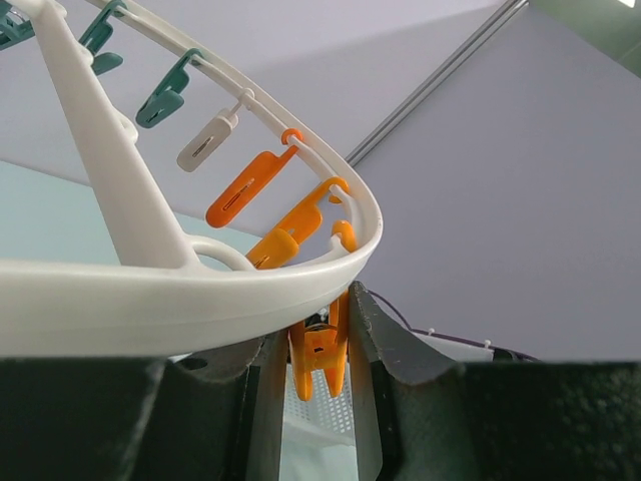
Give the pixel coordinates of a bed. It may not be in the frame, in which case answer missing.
missing

